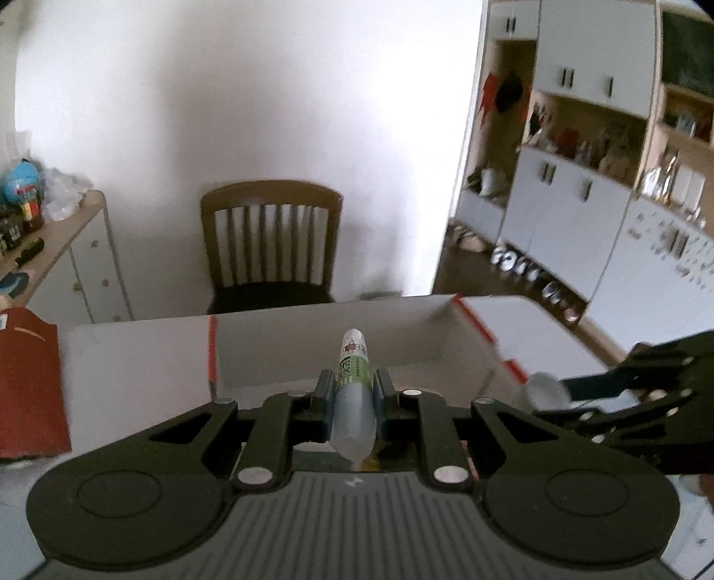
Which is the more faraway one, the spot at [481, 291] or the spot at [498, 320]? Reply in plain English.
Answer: Of the spot at [481, 291] and the spot at [498, 320], the one sitting further away is the spot at [481, 291].
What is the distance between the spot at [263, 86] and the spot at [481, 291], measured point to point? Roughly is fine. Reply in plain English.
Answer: In the real scene, the spot at [263, 86] and the spot at [481, 291] are separated by 188 centimeters, point to point.
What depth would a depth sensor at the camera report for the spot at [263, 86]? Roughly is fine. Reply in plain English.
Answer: The scene depth at the spot at [263, 86] is 83 centimeters.
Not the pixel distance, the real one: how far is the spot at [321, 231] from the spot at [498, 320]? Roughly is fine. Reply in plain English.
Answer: The spot at [321, 231] and the spot at [498, 320] are 72 centimeters apart.
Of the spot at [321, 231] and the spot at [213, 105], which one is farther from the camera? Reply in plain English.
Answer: Of the spot at [213, 105] and the spot at [321, 231], the camera is farther from the spot at [321, 231].
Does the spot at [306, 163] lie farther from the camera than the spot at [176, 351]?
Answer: yes
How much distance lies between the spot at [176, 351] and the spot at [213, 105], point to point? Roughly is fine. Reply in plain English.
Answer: The segment joining the spot at [176, 351] and the spot at [213, 105] has a length of 78 centimeters.
